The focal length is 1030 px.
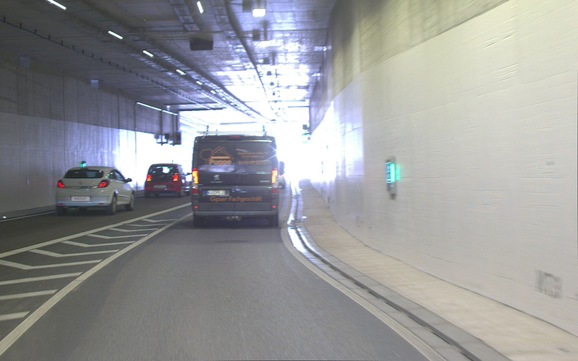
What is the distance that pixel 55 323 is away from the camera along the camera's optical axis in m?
9.72

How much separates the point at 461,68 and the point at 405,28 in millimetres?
3116

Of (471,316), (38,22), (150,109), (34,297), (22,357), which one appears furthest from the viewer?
(150,109)

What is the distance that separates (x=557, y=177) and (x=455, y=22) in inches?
148

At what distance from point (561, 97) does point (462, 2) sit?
10.8 feet

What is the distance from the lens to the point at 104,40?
1159 inches

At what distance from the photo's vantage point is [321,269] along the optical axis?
48.2 feet

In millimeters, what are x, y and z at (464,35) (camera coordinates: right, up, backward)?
(2039, 1615, -11886)

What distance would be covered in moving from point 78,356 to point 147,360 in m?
0.65

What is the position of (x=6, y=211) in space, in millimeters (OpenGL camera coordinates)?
(-8276, -1007, -30437)

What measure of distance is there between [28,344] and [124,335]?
2.67 ft

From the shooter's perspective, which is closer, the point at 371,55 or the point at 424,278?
the point at 424,278

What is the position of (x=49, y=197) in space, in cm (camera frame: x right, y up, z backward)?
(-802, -69, -3481)

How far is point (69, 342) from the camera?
8.78 metres

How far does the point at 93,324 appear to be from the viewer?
9811 mm

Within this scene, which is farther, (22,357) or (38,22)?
(38,22)

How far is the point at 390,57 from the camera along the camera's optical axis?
16.1 meters

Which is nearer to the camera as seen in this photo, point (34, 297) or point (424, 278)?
point (34, 297)

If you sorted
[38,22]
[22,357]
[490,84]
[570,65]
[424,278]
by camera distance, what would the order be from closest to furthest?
[22,357], [570,65], [490,84], [424,278], [38,22]

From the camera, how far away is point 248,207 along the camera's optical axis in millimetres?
23169

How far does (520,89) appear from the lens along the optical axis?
10.0m

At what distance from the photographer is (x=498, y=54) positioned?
1067cm

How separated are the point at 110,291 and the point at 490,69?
5169 mm
